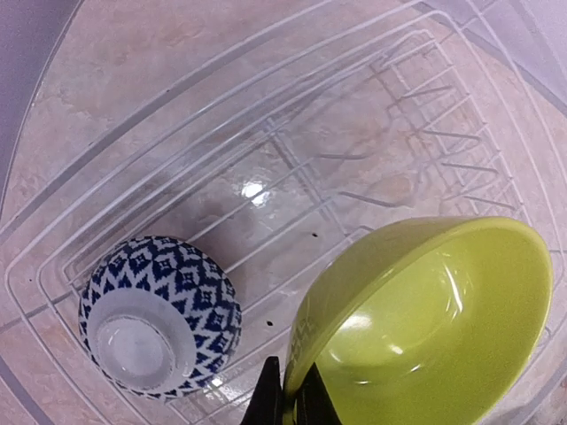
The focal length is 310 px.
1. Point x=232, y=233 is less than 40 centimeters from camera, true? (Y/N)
Y
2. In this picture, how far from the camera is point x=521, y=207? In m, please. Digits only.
0.270
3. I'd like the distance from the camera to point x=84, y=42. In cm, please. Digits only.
21.1
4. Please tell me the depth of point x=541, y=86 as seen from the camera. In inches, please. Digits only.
11.1
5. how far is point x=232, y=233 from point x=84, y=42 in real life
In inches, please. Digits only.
8.7
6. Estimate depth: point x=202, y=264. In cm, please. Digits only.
18.9
